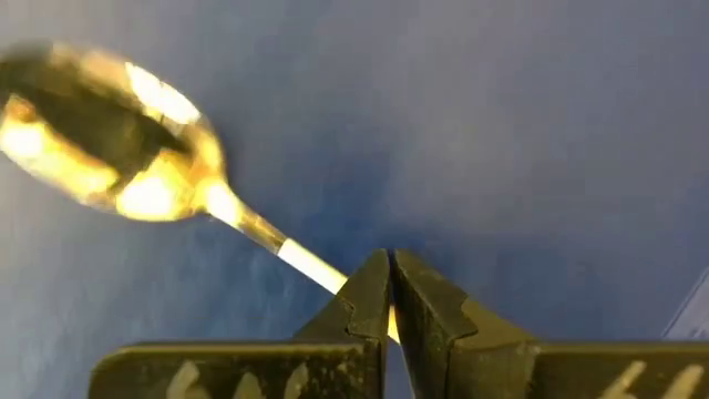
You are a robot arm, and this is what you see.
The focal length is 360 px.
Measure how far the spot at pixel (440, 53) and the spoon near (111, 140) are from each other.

approx. 10.1 centimetres

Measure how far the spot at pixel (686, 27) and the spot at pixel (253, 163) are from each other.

approx. 14.2 centimetres

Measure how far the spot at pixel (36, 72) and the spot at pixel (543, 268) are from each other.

approx. 16.4 centimetres

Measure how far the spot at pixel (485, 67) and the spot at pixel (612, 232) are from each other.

approx. 6.8 centimetres

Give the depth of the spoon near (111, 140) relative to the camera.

approx. 10.3 centimetres

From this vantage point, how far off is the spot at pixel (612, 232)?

approx. 11.6 centimetres

